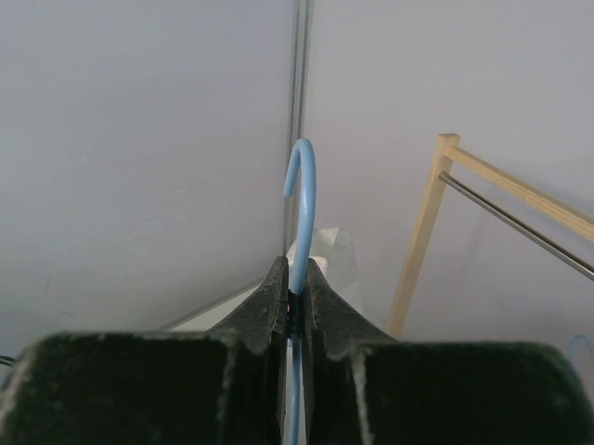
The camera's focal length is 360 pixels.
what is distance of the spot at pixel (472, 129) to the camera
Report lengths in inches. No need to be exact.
Around 24 inches.
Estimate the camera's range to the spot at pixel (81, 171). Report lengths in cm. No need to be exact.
Maybe 67 centimetres.
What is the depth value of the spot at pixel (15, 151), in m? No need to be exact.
That's 0.59 metres.
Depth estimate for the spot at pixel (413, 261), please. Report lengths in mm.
Roughly 507 millimetres.
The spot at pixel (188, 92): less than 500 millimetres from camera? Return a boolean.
False
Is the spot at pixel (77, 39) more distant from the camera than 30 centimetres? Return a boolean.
True
